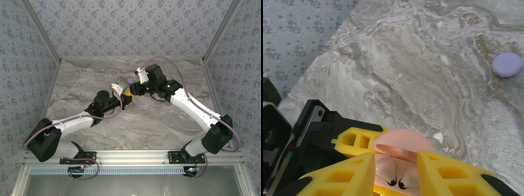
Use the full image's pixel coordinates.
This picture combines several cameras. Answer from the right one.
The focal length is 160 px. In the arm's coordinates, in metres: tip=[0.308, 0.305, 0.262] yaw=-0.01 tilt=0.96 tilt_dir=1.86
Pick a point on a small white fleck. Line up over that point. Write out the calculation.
Small white fleck: pixel (438, 136)
Where the gripper would land: (402, 159)
Gap right in the picture ≈ -0.009 m (measured in the arm's xy plane; from this camera angle, the point appears right of the landing spot)
Gap up in the picture ≈ 0.058 m
Picture right, in the arm's axes = (cos(yaw), sin(yaw)) = (cos(-0.01), sin(-0.01)) = (1.000, -0.010)
Picture up, in the arm's axes = (-sin(yaw), cos(yaw)) = (0.010, 1.000)
Move = gap right × picture right + gap up × picture up = -0.009 × (1.000, -0.010) + 0.058 × (0.010, 1.000) = (-0.008, 0.058) m
Target = tip + move = (0.308, 0.305) + (-0.008, 0.058) = (0.300, 0.363) m
Length of the move = √((-0.008)² + 0.058²) = 0.059 m
Lined up before moving (within 0.02 m)? 0.059 ≥ 0.02, so no
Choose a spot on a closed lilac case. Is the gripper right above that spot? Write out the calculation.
Closed lilac case: pixel (507, 64)
Where the gripper would land: (402, 159)
Gap right in the picture ≈ 0.139 m
Gap up in the picture ≈ 0.176 m
Picture right, in the arm's axes = (cos(yaw), sin(yaw)) = (cos(-0.01), sin(-0.01)) = (1.000, -0.010)
Picture up, in the arm's axes = (-sin(yaw), cos(yaw)) = (0.010, 1.000)
Move = gap right × picture right + gap up × picture up = 0.139 × (1.000, -0.010) + 0.176 × (0.010, 1.000) = (0.141, 0.175) m
Target = tip + move = (0.308, 0.305) + (0.141, 0.175) = (0.449, 0.480) m
Length of the move = √(0.141² + 0.175²) = 0.225 m
Lined up (within 0.02 m)? 0.225 ≥ 0.02, so no
